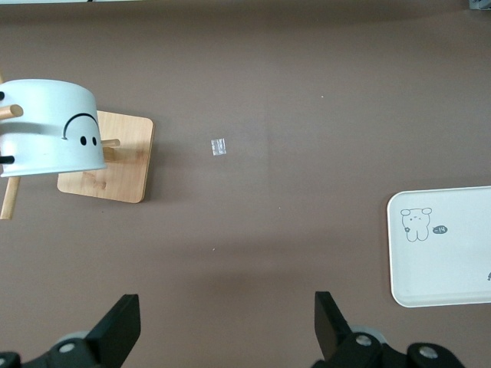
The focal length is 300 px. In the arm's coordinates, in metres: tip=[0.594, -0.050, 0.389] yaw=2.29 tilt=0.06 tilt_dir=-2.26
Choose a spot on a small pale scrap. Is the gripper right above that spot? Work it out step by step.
Small pale scrap: pixel (219, 149)
Spot straight below the gripper: (245, 214)
Error right in the image ≈ -0.047 m
Error up in the image ≈ 0.124 m
Image right, in the arm's axes = (cos(yaw), sin(yaw)) = (cos(2.29), sin(2.29)) = (-0.659, 0.752)
Image up, in the arm's axes = (-sin(yaw), cos(yaw)) = (-0.752, -0.659)
Move = error right * image right + error up * image up = -0.047 * (-0.659, 0.752) + 0.124 * (-0.752, -0.659) = (-0.062, -0.117) m
Target = tip + move = (0.594, -0.050) + (-0.062, -0.117) = (0.532, -0.167) m
Length of the move = sqrt((-0.062)^2 + (-0.117)^2) = 0.132 m
Lined up (within 0.02 m)? 0.132 >= 0.02, so no
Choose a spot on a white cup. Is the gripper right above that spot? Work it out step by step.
White cup: pixel (55, 138)
Spot straight below the gripper: (245, 214)
Error right in the image ≈ -0.170 m
Error up in the image ≈ 0.109 m
Image right, in the arm's axes = (cos(yaw), sin(yaw)) = (cos(2.29), sin(2.29)) = (-0.659, 0.752)
Image up, in the arm's axes = (-sin(yaw), cos(yaw)) = (-0.752, -0.659)
Move = error right * image right + error up * image up = -0.170 * (-0.659, 0.752) + 0.109 * (-0.752, -0.659) = (0.030, -0.200) m
Target = tip + move = (0.594, -0.050) + (0.030, -0.200) = (0.624, -0.250) m
Length of the move = sqrt(0.030^2 + (-0.200)^2) = 0.202 m
Lined up (within 0.02 m)? 0.202 >= 0.02, so no
